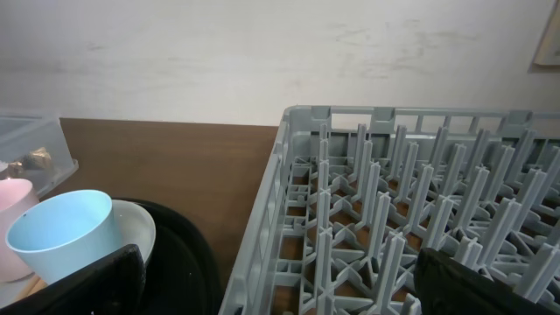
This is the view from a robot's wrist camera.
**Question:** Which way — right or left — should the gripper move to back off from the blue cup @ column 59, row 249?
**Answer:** Right.

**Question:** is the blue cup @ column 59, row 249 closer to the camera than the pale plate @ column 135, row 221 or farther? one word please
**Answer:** Closer.

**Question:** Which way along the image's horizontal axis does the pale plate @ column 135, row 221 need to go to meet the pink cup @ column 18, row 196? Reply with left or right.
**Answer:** Left.

